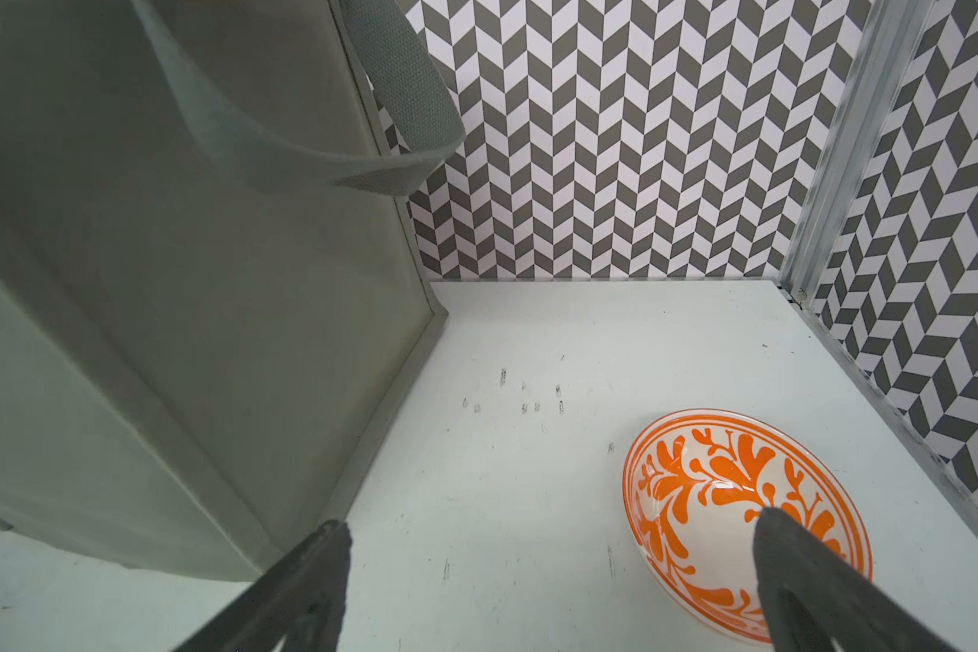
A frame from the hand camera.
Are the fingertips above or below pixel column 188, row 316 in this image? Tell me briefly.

In the image, the fingertips are below pixel column 188, row 316.

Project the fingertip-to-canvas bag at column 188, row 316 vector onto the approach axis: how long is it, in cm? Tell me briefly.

About 8.5 cm along the axis.

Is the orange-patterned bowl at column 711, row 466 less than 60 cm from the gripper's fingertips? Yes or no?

Yes

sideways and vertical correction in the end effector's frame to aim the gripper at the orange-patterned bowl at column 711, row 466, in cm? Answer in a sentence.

You'd move 13.8 cm to the right and 12.6 cm down.

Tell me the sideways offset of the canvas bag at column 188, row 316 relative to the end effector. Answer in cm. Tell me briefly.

Should be 13.8 cm to the left.

